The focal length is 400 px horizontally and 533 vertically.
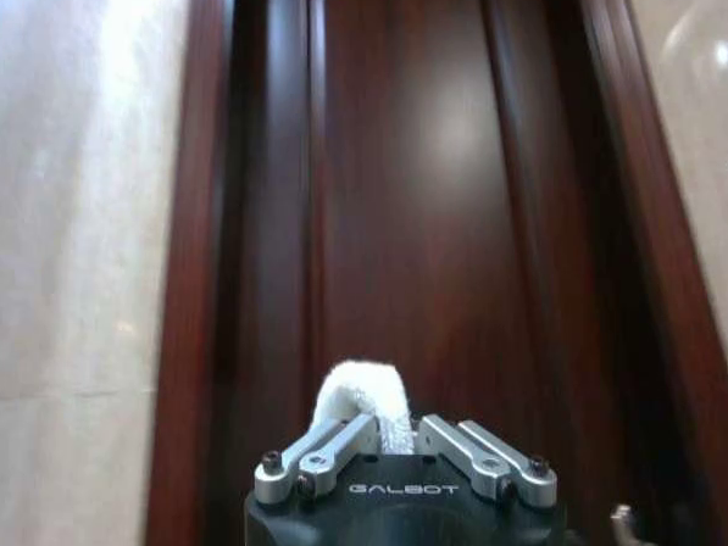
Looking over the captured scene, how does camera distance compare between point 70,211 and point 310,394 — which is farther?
point 310,394

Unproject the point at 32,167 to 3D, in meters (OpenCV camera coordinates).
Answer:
(-0.344, -0.082, 0.422)

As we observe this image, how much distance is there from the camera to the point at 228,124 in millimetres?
736

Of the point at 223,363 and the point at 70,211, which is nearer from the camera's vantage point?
the point at 70,211

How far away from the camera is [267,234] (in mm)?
721

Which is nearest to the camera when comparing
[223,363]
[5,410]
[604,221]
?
[5,410]

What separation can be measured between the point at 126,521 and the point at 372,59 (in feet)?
2.440

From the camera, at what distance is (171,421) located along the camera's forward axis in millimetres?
543

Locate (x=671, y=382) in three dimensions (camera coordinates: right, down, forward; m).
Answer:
(0.464, 0.123, 0.587)

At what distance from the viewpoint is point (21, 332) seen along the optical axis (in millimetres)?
460

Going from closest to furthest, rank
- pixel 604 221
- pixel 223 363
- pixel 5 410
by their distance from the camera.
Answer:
pixel 5 410, pixel 223 363, pixel 604 221

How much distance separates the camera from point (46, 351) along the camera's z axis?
0.484 metres

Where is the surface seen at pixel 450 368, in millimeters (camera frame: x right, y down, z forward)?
(151, 124, 682)

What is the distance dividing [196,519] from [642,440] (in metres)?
0.666

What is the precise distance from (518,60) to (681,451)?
617mm

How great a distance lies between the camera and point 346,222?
0.768 metres

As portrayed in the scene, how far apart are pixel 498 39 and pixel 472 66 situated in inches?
3.12

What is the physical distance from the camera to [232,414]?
0.561 m

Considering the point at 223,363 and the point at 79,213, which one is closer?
the point at 79,213

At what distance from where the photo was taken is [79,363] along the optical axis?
50.5cm

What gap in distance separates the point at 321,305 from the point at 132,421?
12.43 inches

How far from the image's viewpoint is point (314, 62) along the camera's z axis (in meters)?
0.820

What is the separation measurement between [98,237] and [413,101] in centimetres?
59.9
